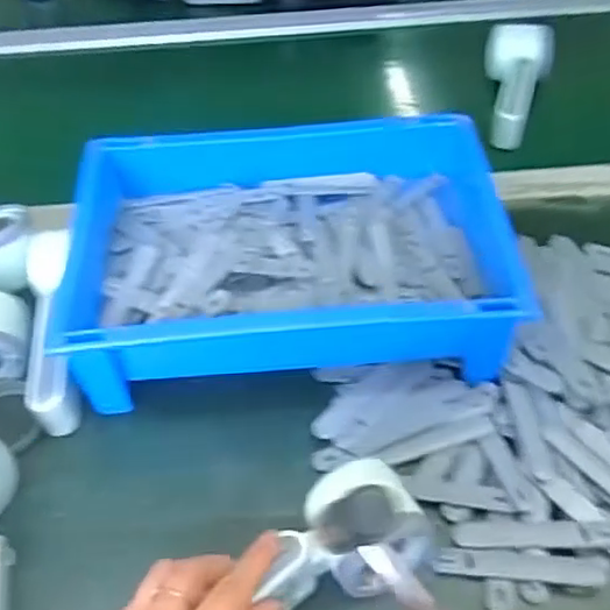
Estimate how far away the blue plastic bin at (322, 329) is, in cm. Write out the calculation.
Edge pixels: (48, 326), (534, 289)
Real size ≈ 36.9 cm
Size in pixels = √((534 − 48)² + (326 − 289)²) = 487 px
Focal length ≈ 710 px
Distance from the camera = focal length × real size / size in pixels = 710 × 36.9 / 487 = 53.8 cm
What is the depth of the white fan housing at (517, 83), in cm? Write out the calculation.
Edge pixels: (512, 23), (512, 151)
Real size ≈ 12.9 cm
Size in pixels = 151 − 23 = 128 px
Distance from the camera = focal length × real size / size in pixels = 710 × 12.9 / 128 = 71.6 cm
